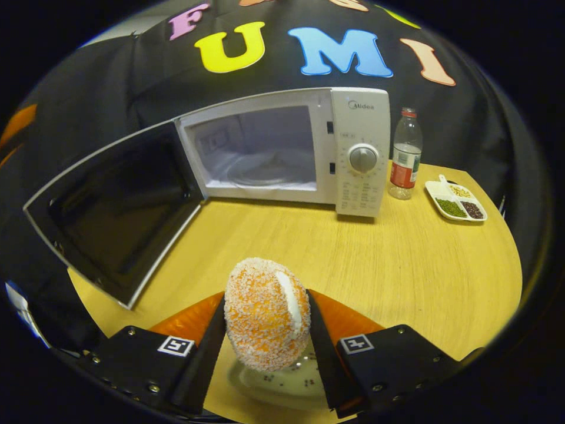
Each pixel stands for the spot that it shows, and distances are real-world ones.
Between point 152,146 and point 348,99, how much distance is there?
336 mm

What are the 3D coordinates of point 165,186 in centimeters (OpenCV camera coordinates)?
(-22.9, -5.9, 31.7)

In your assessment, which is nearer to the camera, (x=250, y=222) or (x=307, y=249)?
(x=307, y=249)

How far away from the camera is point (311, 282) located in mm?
237

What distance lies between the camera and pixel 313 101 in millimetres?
224

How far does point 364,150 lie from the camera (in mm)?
230

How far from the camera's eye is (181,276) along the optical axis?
25.8cm

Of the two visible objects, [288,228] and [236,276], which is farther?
[288,228]

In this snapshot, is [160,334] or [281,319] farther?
[281,319]

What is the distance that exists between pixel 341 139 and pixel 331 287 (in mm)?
227

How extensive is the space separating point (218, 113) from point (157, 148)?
13.8cm

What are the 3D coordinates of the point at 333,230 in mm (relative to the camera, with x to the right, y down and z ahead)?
(88, 36, 313)

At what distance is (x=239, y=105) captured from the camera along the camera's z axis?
25.8cm

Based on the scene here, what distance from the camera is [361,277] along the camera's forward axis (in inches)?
9.10

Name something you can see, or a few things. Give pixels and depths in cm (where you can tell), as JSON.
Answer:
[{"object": "small divided dish", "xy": [455, 201]}, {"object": "pale plate", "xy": [291, 383]}, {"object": "food", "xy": [267, 315], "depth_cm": 9.7}, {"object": "white microwave", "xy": [293, 146], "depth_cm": 45.1}, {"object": "water bottle", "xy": [405, 156]}]

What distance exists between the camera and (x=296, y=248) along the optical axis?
0.956 ft

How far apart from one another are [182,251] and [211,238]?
6.4cm

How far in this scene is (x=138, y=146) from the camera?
0.236 meters
